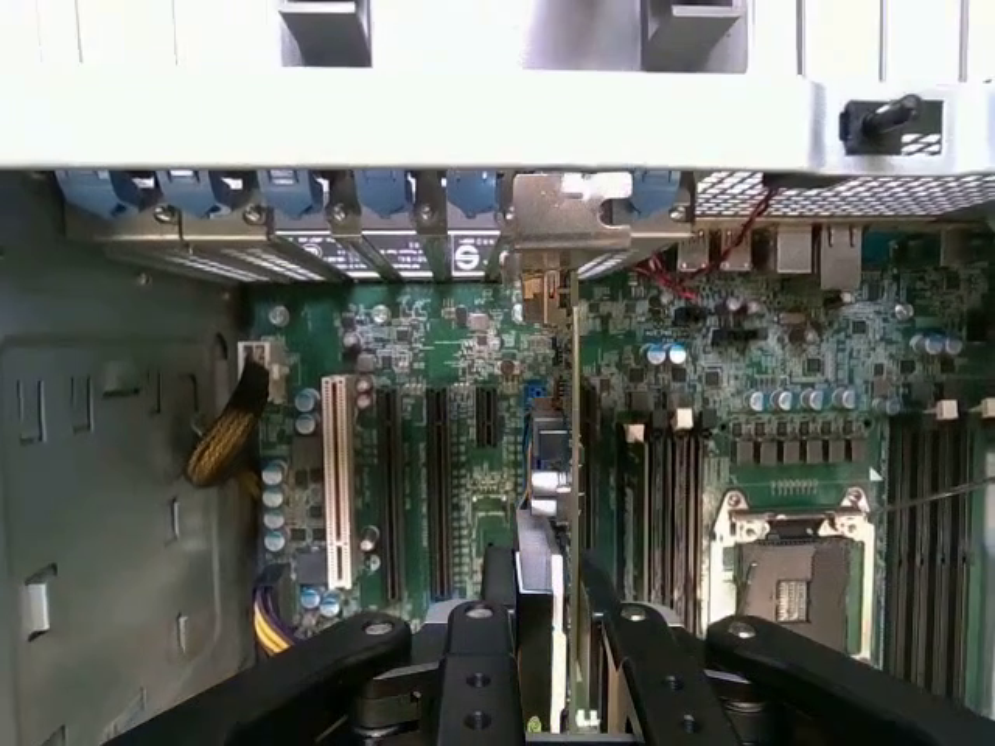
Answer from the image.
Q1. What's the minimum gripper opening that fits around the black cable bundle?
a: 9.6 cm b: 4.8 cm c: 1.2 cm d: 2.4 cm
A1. c

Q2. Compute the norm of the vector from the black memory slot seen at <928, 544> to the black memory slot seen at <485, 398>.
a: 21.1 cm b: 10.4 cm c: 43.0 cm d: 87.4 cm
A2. a

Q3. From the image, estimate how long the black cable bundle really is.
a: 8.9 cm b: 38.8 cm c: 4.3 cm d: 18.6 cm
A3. c

